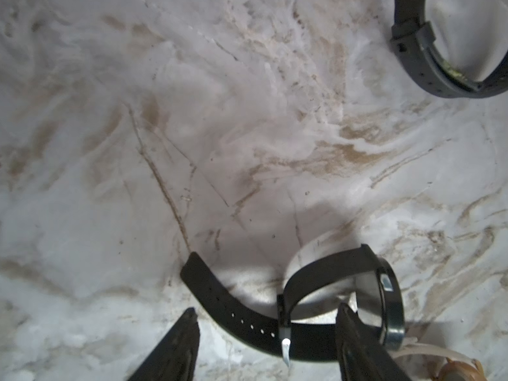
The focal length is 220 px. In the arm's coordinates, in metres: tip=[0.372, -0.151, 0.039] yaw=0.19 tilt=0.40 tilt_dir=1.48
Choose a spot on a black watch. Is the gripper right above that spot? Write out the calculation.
Black watch: at (241, 311)
Where the gripper would land: (257, 286)
Offset right in the image: about -0.009 m
Offset up in the image: about -0.011 m
Image right, in the arm's axes = (cos(yaw), sin(yaw)) = (cos(0.19), sin(0.19)) = (0.982, 0.189)
Image up, in the arm's axes = (-sin(yaw), cos(yaw)) = (-0.189, 0.982)
Move = offset right * image right + offset up * image up = -0.009 * (0.982, 0.189) + (-0.011) * (-0.189, 0.982) = (-0.007, -0.013) m
New position = tip + move = (0.372, -0.151) + (-0.007, -0.013) = (0.365, -0.164) m
Distance to move = sqrt((-0.007)^2 + (-0.013)^2) = 0.015 m
Lined up (within 0.02 m)? 0.015 < 0.02, so yes
